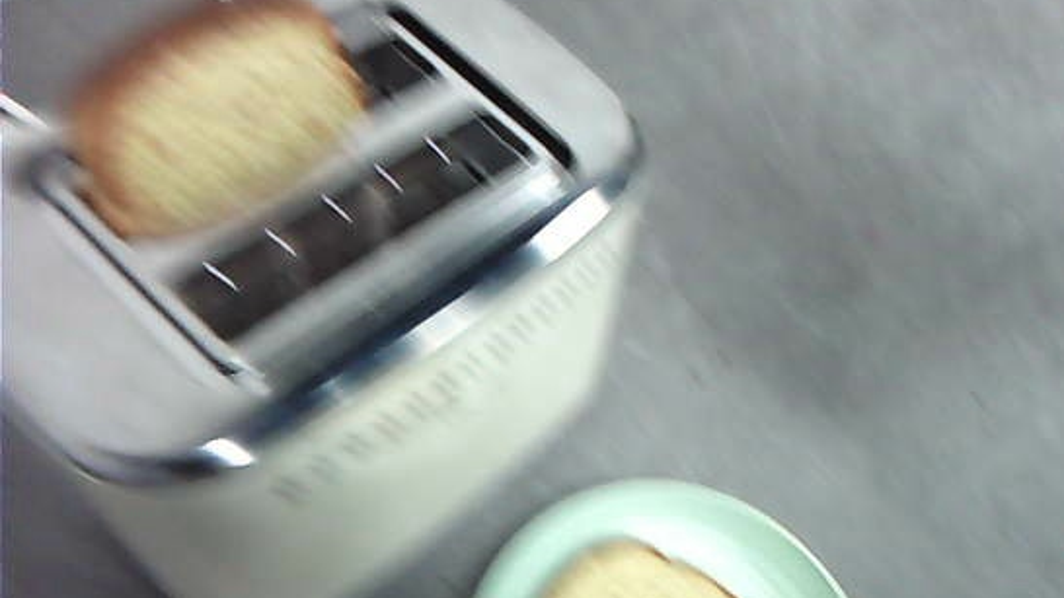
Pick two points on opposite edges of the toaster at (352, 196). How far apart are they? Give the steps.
Physical size ≈ 25.1 cm
Edge pixels: (54, 454), (542, 33)
Apparent size = sqrt((542 - 54)^2 + (454 - 33)^2) = 645 px
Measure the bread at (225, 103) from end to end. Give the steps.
Physical size ≈ 9.8 cm
Edge pixels: (86, 173), (339, 47)
Apparent size = sqrt((339 - 86)^2 + (173 - 47)^2) = 283 px
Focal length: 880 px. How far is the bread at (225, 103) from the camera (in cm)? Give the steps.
Depth = focal length * physical size / apparent size = 880 * 9.8 / 283 = 30.5 cm
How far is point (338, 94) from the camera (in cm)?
34.4
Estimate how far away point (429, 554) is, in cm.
45.9
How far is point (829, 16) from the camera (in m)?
0.751
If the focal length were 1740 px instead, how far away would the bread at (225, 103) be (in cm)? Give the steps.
Depth = focal length * physical size / apparent size = 1740 * 9.8 / 283 = 60.3 cm
